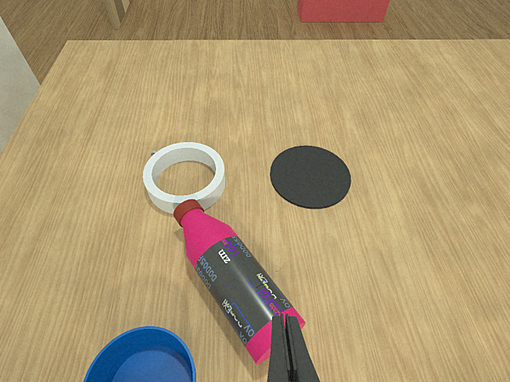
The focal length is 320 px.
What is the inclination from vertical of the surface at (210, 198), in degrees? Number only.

0

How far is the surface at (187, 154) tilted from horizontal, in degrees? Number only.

90

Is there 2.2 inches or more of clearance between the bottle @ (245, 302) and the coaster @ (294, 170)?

Yes.

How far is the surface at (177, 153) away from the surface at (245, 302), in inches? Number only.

8.8

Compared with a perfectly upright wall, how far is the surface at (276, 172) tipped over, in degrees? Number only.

90

